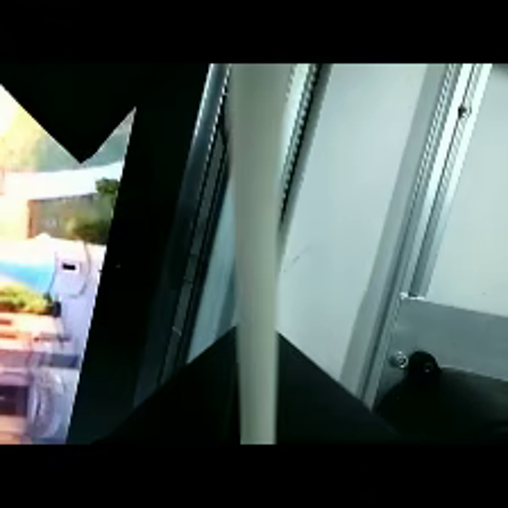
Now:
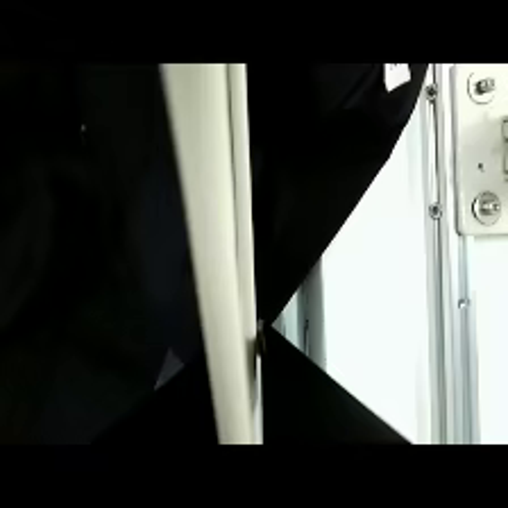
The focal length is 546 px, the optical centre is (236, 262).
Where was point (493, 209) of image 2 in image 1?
out of view
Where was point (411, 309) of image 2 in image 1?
[413, 107]
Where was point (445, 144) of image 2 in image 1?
out of view
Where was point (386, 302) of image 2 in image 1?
[390, 91]
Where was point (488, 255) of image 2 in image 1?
[506, 79]
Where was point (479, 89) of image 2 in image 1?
out of view
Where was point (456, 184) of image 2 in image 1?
out of view
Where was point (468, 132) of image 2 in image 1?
out of view
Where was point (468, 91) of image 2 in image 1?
out of view
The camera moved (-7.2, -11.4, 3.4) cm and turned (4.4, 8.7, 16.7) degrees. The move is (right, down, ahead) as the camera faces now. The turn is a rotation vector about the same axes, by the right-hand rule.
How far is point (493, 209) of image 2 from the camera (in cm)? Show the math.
Same point in image 1: out of view, so can't triangulate
Estimated depth ≈ 30.4 cm
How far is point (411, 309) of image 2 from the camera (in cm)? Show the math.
Same point in image 1: (413, 107)
Lens distortion: small
With the camera's turn undone = (413, 107) rotated by (-4.4, -8.7, -16.7) degrees = (281, 125)
Parallax in y = 125 - 309 = -184 px
Pixels from centre = 125 - 262 = -137 px
Depth = (focal length · move down - pixels from centre · move ahead) / parallax = (546 · (-11.4) - (-137) · 3.4) / (-184) = (-6224.4 - (-465.8)) / (-184) = -5758.6 / (-184) = 31.3 cm
